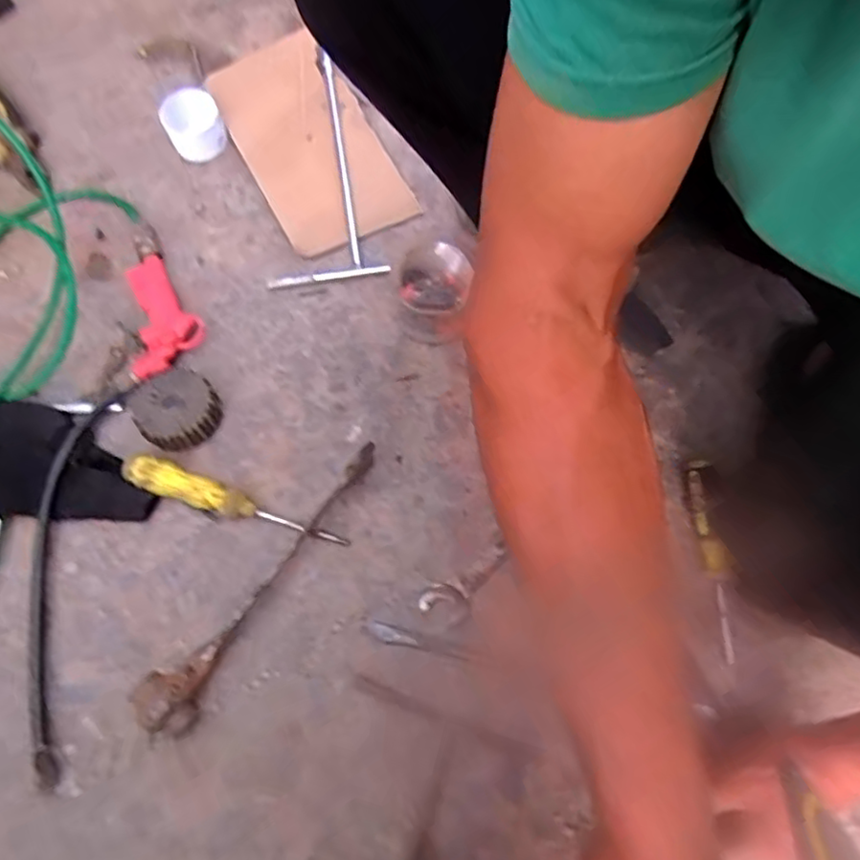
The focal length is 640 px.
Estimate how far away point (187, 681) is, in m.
0.515
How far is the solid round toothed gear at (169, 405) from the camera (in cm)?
58.3
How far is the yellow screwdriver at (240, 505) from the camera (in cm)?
55.5
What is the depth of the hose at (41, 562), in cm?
54.5
